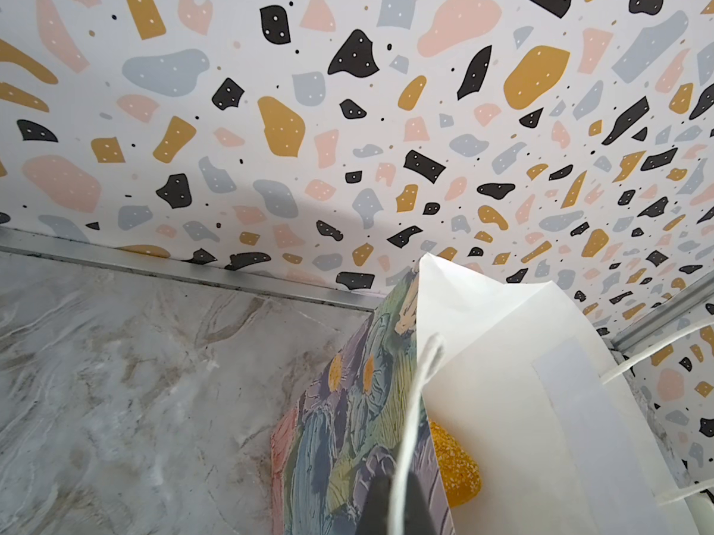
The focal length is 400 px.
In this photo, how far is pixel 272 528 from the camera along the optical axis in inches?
13.65

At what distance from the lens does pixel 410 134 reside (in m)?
0.416

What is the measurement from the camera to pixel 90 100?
349 mm

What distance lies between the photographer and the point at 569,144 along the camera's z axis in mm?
455

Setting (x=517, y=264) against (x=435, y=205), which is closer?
(x=435, y=205)

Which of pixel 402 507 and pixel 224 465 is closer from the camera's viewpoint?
pixel 402 507

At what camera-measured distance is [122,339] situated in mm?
393

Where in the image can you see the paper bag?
[538,421]

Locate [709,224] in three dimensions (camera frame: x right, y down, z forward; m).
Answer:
(0.576, -0.066, 0.601)

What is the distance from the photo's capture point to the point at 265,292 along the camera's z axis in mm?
499

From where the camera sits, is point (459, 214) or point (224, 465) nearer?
point (224, 465)

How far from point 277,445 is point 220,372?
0.314ft

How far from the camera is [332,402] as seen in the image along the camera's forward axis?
0.802 ft

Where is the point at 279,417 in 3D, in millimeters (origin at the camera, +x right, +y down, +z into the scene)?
(-76, 142, 411)

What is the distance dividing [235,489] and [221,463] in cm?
2.4

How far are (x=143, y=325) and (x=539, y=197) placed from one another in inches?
19.01

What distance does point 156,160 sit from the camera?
1.301 ft

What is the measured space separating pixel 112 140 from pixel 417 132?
0.932 feet
